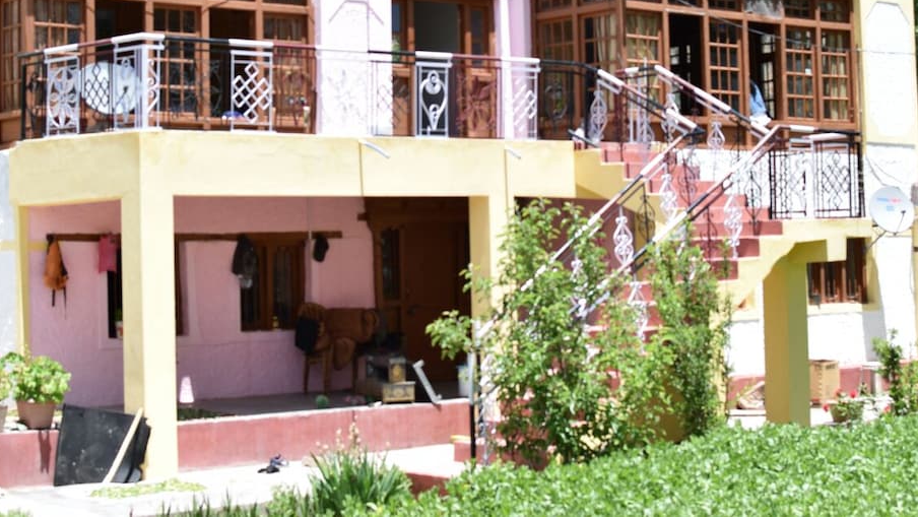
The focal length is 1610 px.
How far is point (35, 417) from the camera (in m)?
15.828
